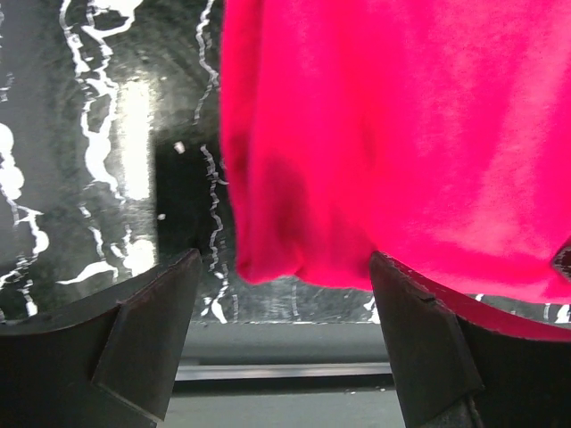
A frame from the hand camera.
Is the pointing axis of your fingers within 3 cm of the red cloth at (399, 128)? (Y/N)
N
What's the forward offset of the red cloth from the fingertips along the tool axis (centimeters)? Roughly is fine.
approximately 4 cm
